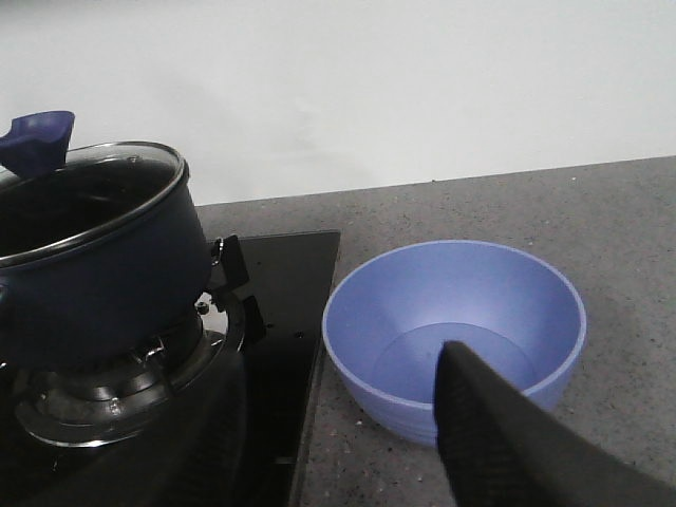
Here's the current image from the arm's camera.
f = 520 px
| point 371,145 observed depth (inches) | 23.8 |
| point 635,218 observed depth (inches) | 18.9 |
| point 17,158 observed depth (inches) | 13.0 |
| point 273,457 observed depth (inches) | 12.5 |
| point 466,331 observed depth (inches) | 14.7 |
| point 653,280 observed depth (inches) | 15.9 |
